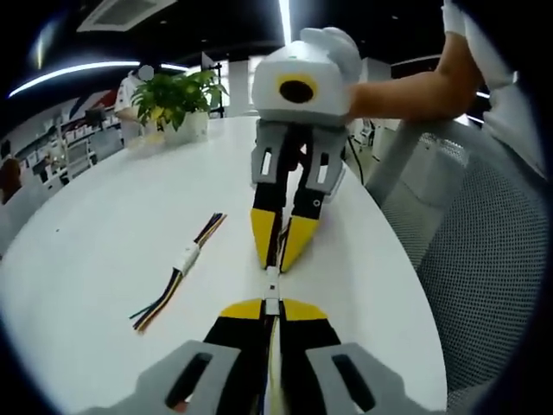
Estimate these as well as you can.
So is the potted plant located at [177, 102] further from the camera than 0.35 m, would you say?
yes
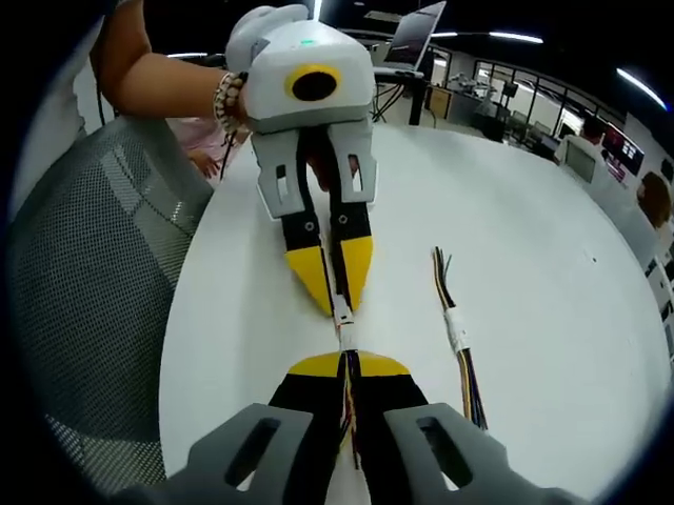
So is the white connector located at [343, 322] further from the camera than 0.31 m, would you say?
no
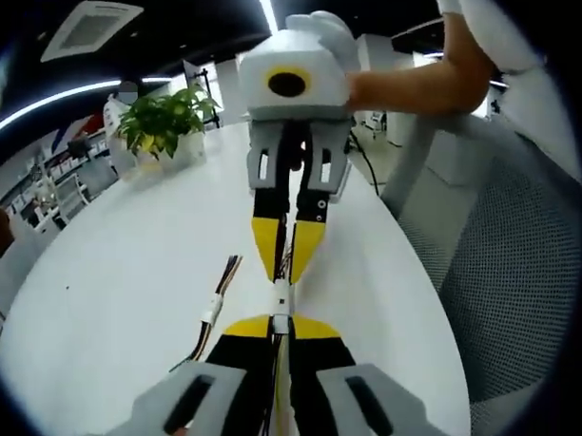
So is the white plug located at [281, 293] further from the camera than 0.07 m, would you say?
yes
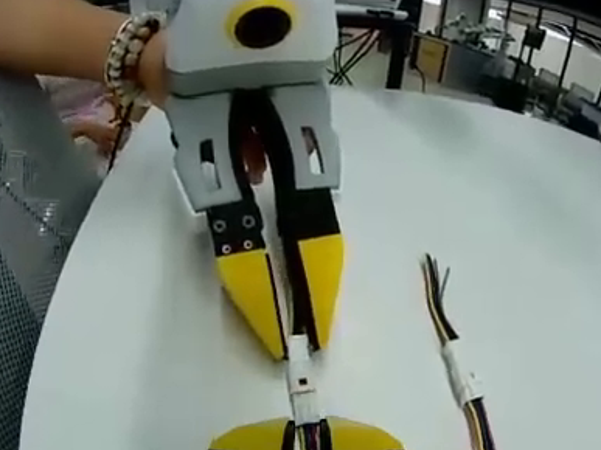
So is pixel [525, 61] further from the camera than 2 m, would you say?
yes
